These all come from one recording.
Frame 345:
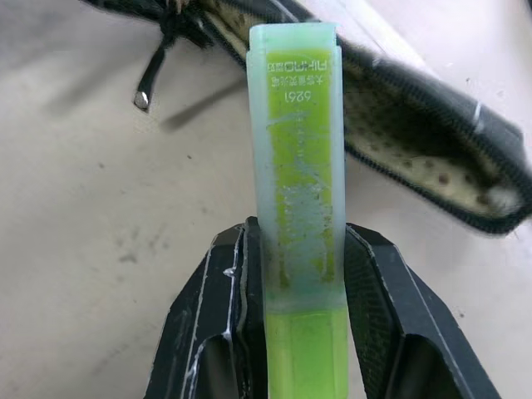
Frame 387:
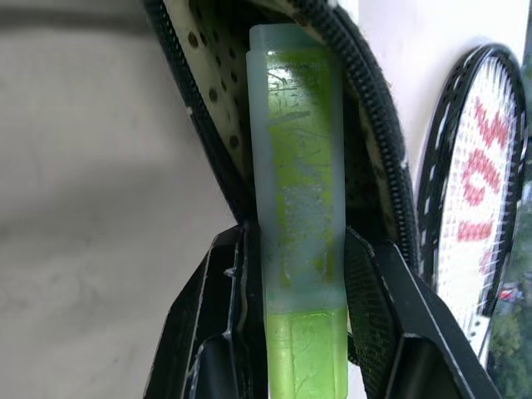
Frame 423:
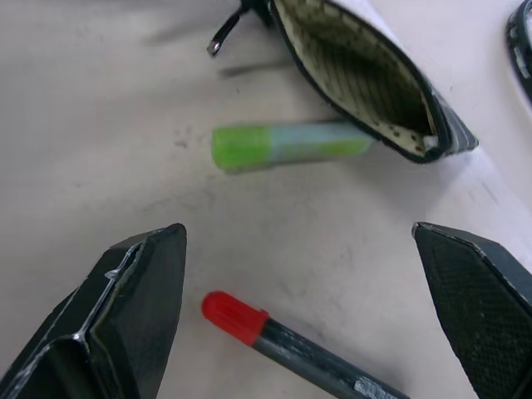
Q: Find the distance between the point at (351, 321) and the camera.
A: About 6.4 inches.
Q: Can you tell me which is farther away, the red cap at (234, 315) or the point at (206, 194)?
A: The point at (206, 194).
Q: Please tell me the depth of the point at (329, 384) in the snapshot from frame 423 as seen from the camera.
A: About 5.6 inches.
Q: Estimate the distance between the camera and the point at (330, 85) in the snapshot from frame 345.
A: About 3.4 inches.
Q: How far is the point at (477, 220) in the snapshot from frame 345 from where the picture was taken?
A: About 4.4 inches.
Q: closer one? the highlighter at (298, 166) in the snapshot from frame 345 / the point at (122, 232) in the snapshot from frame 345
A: The highlighter at (298, 166) in the snapshot from frame 345.
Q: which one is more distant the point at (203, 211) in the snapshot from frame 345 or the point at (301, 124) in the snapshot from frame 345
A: The point at (203, 211) in the snapshot from frame 345.
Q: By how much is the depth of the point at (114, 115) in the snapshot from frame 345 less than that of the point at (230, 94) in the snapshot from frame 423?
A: 1.6 inches.
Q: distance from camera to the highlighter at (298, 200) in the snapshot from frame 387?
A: About 3.4 inches.
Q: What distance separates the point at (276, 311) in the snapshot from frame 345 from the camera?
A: About 3.6 inches.
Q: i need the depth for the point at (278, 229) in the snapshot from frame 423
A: About 6.9 inches.
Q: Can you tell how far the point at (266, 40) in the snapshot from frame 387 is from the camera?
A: About 3.1 inches.
